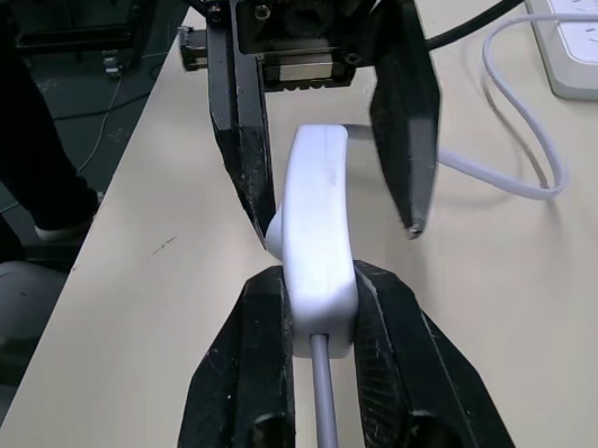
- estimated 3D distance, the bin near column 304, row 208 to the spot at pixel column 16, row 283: No bin in this image.
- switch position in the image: column 315, row 222
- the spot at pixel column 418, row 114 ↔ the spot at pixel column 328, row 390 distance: 82 mm.
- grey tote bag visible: No.
